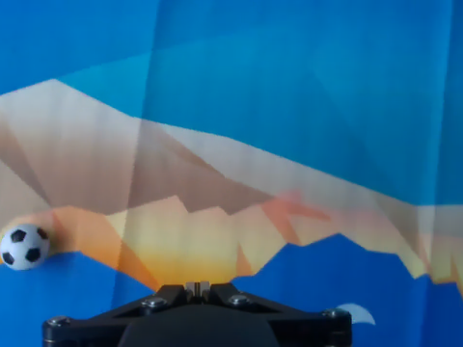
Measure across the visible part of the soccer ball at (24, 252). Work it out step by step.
True span ≈ 3.3 cm
Edge pixels: (24, 225), (24, 269)
Span in pixels = 269 - 225 = 44 px
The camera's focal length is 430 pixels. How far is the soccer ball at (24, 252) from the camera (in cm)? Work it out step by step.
Distance = focal length · true span / span in pixels = 430 · 3.3 / 44 = 32.2 cm
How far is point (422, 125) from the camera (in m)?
0.33
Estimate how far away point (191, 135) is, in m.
0.34
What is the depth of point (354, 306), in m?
0.32
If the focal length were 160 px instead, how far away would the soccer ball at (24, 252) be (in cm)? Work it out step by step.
Distance = focal length · true span / span in pixels = 160 · 3.3 / 44 = 12.0 cm
